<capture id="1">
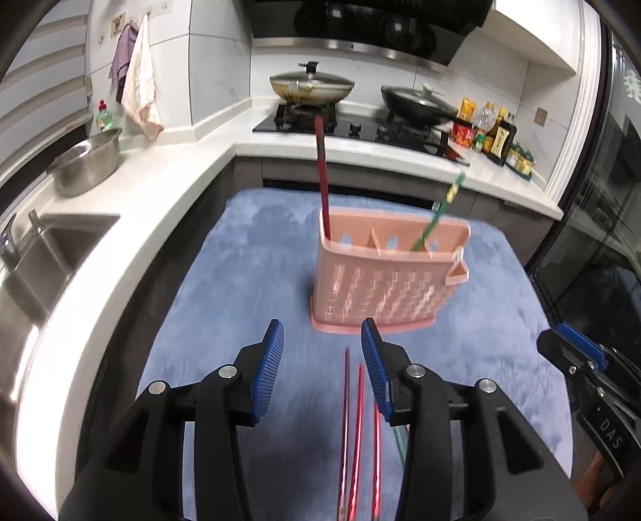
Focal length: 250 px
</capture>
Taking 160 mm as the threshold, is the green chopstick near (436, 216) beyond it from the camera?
Yes.

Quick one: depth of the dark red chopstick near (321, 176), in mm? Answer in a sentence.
The dark red chopstick near (321, 176) has a depth from the camera of 236 mm.

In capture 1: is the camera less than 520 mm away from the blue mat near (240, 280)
Yes.

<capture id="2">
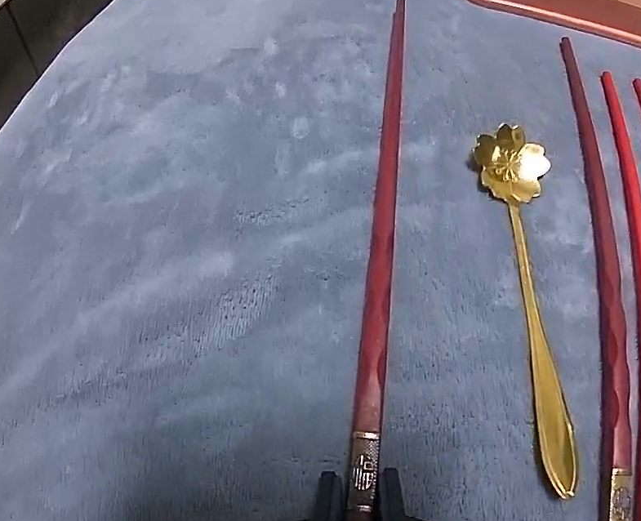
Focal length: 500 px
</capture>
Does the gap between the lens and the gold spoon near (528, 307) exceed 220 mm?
No.

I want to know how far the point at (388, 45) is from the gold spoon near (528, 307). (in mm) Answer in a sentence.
The estimated distance from the gold spoon near (528, 307) to the point at (388, 45) is 137 mm.

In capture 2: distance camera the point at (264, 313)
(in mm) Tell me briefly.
The depth at the point at (264, 313) is 141 mm.

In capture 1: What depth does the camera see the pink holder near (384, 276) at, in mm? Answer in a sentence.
Relative to the camera, the pink holder near (384, 276) sits at a depth of 239 mm.

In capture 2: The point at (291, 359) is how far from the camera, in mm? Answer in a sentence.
As far as I can tell, the point at (291, 359) is 134 mm from the camera.

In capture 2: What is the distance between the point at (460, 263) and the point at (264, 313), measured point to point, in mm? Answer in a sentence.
As the crow flies, the point at (460, 263) to the point at (264, 313) is 60 mm.

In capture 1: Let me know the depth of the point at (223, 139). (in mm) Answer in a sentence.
Measured from the camera, the point at (223, 139) is 650 mm away.

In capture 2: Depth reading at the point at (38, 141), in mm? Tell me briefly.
The depth at the point at (38, 141) is 196 mm.

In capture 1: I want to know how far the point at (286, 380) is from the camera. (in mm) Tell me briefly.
The point at (286, 380) is at a depth of 267 mm.

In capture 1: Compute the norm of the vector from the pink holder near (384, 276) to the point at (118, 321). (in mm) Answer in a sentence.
In the real scene, the pink holder near (384, 276) and the point at (118, 321) are separated by 368 mm, point to point.

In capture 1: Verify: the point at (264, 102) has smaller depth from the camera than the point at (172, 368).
No.

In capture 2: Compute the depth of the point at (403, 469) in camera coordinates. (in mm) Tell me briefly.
The point at (403, 469) sits 116 mm from the camera.

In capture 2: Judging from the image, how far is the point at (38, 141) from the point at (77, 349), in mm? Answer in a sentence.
Between the point at (38, 141) and the point at (77, 349), the distance is 113 mm.

